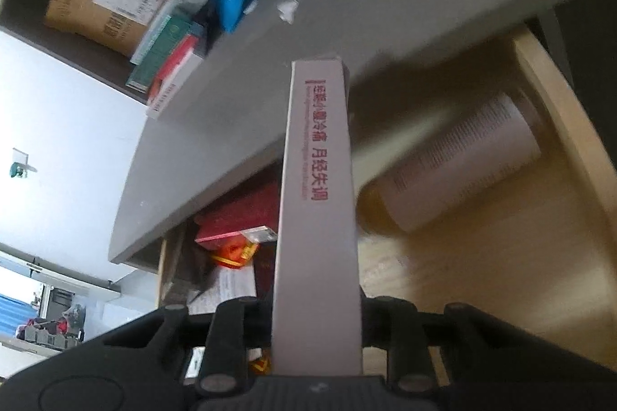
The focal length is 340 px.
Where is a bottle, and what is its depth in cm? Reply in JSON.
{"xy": [456, 158], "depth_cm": 19.3}
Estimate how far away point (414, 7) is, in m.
0.177
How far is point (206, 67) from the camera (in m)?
0.436
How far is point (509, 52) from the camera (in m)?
0.182
